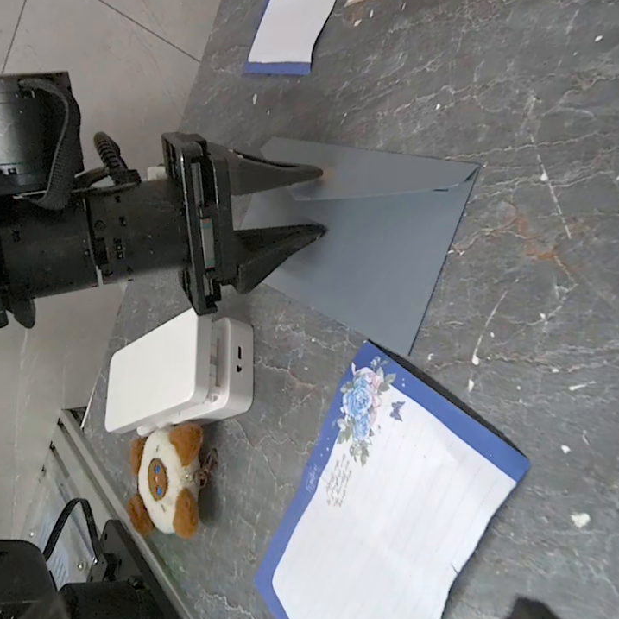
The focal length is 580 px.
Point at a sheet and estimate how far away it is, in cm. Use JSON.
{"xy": [406, 483], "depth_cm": 31.2}
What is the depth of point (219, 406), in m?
0.423
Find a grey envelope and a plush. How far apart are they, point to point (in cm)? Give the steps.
Grey envelope: pixel (388, 203), depth ≈ 37.4 cm
Plush: pixel (169, 470), depth ≈ 43.5 cm
Offset in the image plane ≈ 23.5 cm
Depth offset = 43.5 − 37.4 = 6.1 cm
Straight-line distance = √(offset in the image plane² + depth offset²) = √(23.5² + 6.1²) = 24.3 cm
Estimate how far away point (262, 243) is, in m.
0.395
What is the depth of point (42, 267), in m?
0.312
